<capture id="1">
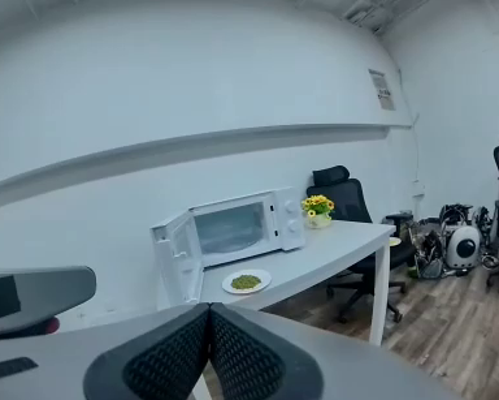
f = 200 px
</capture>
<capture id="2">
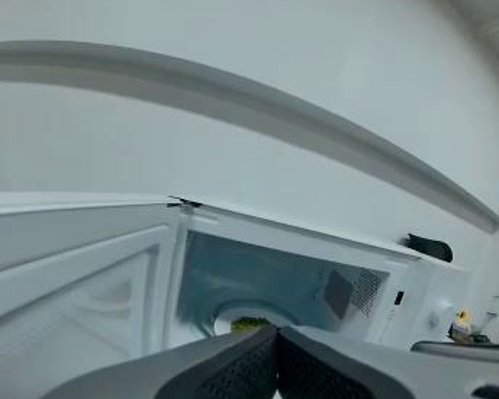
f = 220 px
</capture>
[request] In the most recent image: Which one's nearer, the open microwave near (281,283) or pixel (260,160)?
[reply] The open microwave near (281,283).
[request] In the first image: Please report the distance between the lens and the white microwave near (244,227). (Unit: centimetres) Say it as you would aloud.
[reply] One hundred four centimetres.
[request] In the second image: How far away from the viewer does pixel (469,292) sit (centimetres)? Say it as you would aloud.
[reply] One hundred thirty-nine centimetres.
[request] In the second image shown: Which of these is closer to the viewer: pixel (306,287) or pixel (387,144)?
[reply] Pixel (306,287).
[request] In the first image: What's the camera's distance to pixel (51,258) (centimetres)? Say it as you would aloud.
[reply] Ninety-eight centimetres.
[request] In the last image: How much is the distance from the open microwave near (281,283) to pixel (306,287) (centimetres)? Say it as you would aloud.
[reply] Seven centimetres.
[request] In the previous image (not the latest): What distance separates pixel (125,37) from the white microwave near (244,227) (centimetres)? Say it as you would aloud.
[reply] One hundred seventy centimetres.
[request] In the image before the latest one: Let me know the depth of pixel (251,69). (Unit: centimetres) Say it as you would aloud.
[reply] One hundred fifty-one centimetres.
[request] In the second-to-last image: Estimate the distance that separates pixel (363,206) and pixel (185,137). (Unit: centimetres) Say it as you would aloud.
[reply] One hundred fifty-nine centimetres.
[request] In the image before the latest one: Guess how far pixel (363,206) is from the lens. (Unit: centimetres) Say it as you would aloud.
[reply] One hundred sixty-seven centimetres.
